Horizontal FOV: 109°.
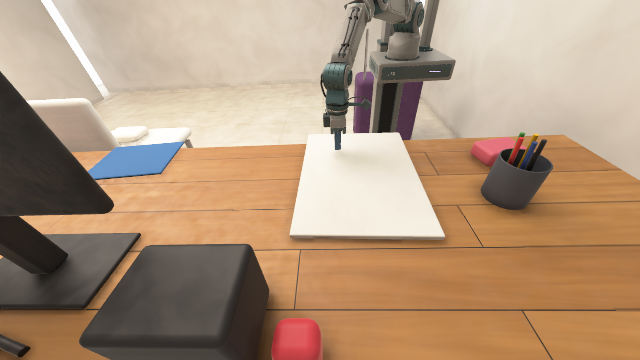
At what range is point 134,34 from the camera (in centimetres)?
358.0

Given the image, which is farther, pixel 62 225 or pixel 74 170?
pixel 62 225

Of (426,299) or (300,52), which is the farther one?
(300,52)

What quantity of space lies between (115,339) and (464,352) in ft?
1.59

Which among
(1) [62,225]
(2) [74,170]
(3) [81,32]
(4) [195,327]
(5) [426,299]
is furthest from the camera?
(3) [81,32]

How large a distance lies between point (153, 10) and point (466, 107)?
14.427 ft

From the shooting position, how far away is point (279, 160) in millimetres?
821

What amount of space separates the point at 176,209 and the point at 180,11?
13.400ft

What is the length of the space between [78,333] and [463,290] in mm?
717

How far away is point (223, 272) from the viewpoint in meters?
0.32

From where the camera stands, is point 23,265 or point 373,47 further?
point 373,47

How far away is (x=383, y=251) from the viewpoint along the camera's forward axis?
0.52 metres

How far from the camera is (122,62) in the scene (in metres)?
3.84

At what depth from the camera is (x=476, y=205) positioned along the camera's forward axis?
606mm

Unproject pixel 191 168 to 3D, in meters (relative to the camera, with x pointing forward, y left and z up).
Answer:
(0.812, 0.453, 0.041)

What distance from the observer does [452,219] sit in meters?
0.57

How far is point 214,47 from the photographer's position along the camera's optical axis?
366.8cm

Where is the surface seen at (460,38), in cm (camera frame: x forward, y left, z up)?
(219.7, -134.2, 135.1)

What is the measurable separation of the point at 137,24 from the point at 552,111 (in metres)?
5.04

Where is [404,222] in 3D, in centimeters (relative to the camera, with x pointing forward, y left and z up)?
(55.6, -20.4, -10.3)

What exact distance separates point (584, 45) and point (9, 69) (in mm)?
5283

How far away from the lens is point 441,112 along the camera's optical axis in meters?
2.61

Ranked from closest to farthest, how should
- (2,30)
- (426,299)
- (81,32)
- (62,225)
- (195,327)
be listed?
(195,327), (426,299), (62,225), (2,30), (81,32)
